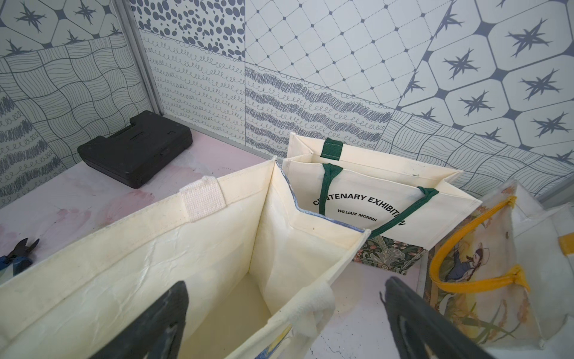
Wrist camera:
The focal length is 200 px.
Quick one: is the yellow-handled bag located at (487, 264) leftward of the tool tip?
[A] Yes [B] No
B
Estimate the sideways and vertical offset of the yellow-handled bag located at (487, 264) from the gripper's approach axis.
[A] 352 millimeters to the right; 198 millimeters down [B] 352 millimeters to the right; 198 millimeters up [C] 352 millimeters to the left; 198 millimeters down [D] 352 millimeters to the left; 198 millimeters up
A
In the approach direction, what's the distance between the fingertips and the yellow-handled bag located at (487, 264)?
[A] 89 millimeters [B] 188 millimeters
B
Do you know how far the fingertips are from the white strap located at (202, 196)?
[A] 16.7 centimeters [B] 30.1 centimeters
A
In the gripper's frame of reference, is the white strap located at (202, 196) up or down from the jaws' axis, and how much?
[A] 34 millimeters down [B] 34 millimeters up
A
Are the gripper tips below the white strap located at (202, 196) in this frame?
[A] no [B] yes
B
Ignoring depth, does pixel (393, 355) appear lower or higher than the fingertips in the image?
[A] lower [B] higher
A
